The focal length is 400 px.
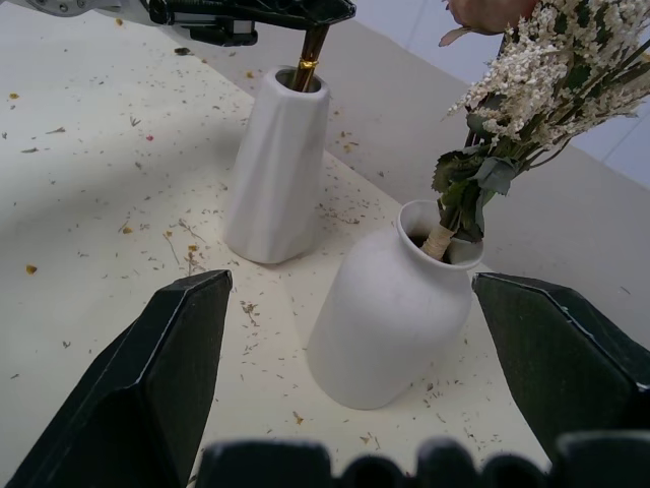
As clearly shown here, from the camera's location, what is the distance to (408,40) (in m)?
0.704

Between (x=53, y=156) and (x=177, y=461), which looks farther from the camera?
(x=53, y=156)

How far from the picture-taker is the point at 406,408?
276 mm

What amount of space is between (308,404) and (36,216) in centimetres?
24.6

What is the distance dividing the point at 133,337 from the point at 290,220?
234 millimetres

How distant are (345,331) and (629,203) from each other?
0.552 m

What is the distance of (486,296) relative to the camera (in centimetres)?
10.0

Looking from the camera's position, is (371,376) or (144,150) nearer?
(371,376)

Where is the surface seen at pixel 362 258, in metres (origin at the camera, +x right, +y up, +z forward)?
(0.022, -0.009, 0.213)

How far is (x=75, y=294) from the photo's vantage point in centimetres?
26.9

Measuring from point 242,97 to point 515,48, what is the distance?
404 millimetres

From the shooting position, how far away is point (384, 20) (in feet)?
2.348

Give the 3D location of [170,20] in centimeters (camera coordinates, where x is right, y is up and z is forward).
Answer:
(-9.3, 13.7, 24.7)

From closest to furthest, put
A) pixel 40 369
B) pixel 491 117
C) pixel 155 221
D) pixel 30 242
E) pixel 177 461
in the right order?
pixel 177 461, pixel 491 117, pixel 40 369, pixel 30 242, pixel 155 221

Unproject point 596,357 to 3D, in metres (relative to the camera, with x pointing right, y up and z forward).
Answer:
(0.044, -0.018, 0.063)

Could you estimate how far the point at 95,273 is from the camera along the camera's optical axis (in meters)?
0.283

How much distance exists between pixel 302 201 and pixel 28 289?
0.191m

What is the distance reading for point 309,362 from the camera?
277 millimetres

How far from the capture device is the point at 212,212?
0.352m

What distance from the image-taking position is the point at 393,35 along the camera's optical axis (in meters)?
0.716

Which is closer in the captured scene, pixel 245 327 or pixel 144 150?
pixel 245 327

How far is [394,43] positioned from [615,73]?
66.7 centimetres

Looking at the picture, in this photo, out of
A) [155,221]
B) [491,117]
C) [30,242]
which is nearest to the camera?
[491,117]
